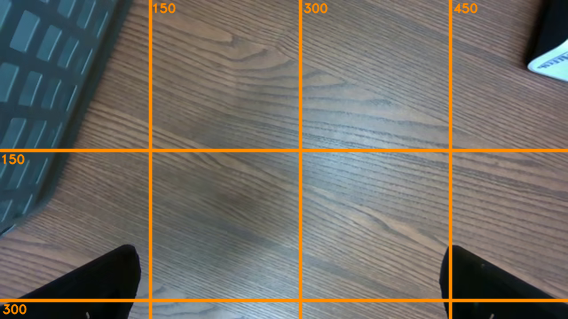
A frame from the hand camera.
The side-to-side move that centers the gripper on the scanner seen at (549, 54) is 26.4 cm right.
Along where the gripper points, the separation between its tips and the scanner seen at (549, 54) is 23.2 cm.
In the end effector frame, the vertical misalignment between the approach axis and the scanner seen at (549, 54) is 4.2 cm up.
